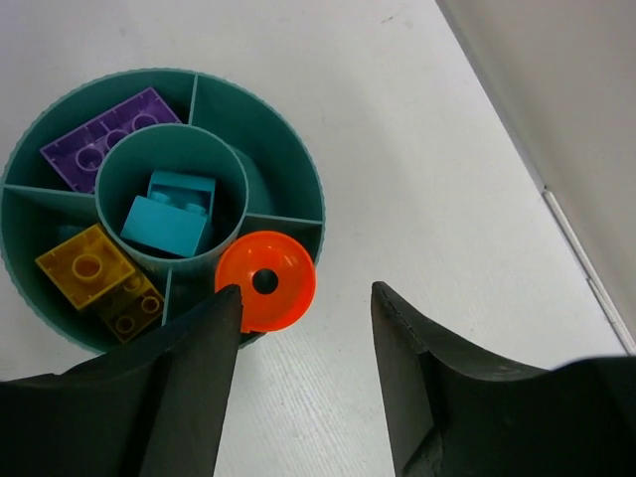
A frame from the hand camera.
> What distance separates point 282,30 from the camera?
~33.7 cm
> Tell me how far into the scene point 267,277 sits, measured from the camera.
~18.0 cm
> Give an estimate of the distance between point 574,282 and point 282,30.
~35.9 cm
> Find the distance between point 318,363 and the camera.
~28.9 cm
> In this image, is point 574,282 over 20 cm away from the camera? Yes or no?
yes
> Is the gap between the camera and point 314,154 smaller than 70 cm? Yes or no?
yes
